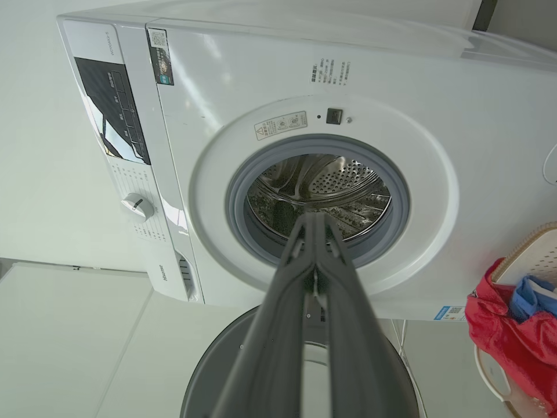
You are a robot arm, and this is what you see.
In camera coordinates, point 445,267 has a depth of 573 mm.
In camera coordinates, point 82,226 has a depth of 1499 mm.
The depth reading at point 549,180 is 420 mm.
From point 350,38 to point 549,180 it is 400 mm.
